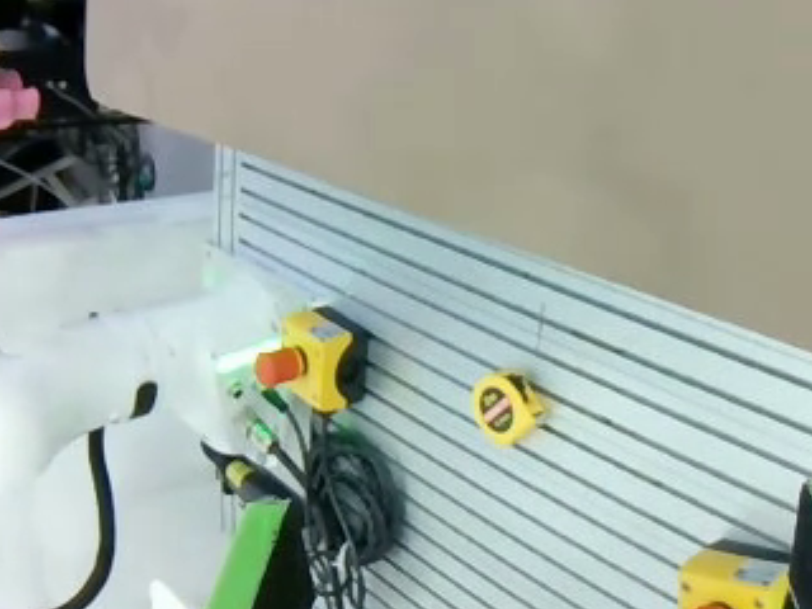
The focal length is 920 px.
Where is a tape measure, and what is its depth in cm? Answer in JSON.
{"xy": [511, 409], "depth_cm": 74.6}
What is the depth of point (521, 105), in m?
0.530
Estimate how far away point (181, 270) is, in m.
2.062
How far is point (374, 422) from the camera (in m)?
0.908
